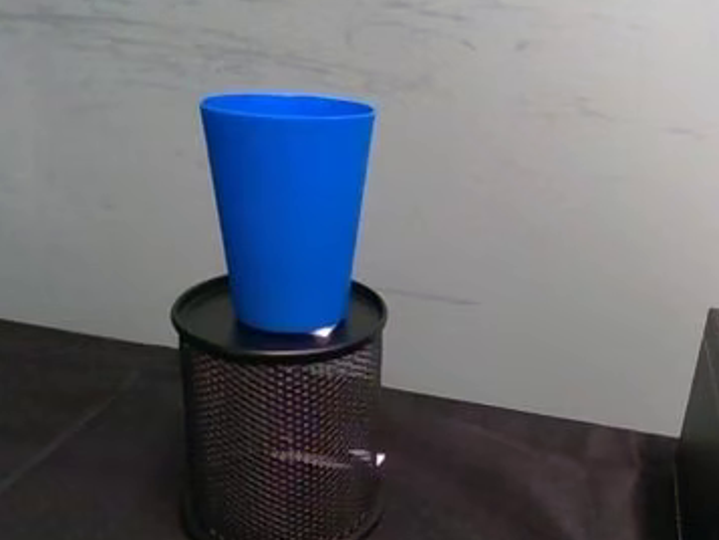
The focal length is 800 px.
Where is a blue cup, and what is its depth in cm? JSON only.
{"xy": [289, 154], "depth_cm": 26.4}
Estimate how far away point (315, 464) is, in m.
0.31
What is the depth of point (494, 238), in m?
0.70
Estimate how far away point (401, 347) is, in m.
0.76
